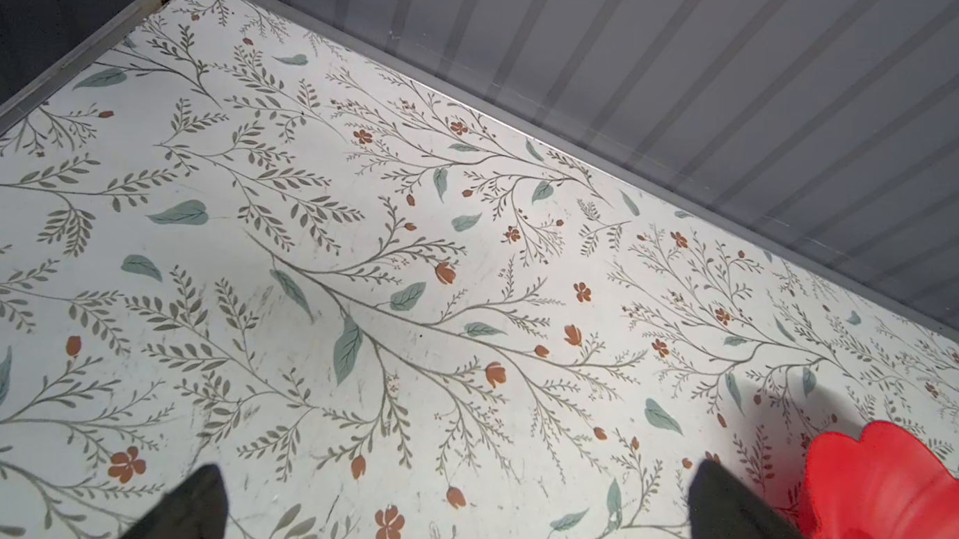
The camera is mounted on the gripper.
Input: I need the offset from my fingertips to the red flower-shaped fruit bowl at (908,526) along my own left/right, up/down and forward/back axes.
(A) 13.3 in to the left, 10.1 in up, 5.8 in forward
(B) 13.3 in to the right, 10.1 in down, 5.8 in forward
(C) 13.3 in to the right, 10.1 in up, 5.8 in forward
(D) 13.3 in to the left, 10.1 in down, 5.8 in forward
Output: B
